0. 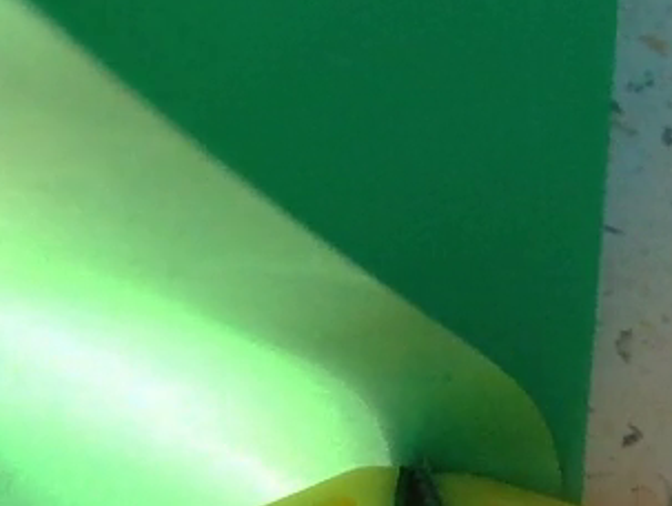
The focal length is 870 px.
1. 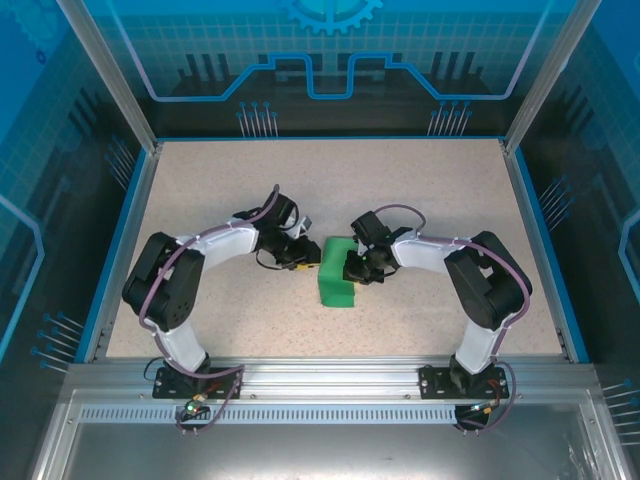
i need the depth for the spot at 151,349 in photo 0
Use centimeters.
The camera is 10.2 centimeters from the spot at 151,349 in photo 0.
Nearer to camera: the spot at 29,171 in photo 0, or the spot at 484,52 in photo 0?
The spot at 484,52 in photo 0 is nearer.
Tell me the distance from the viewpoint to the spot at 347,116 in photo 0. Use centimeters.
It's about 7.5 centimeters away.
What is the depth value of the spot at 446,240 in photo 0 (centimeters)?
It's about 7.6 centimeters away.
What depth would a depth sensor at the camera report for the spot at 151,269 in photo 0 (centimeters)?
That's 9.5 centimeters.
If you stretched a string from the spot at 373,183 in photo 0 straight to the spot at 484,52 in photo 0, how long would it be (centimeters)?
Somewhere around 1.6 centimeters.
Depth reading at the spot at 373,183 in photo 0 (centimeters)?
Its depth is about 7.7 centimeters.
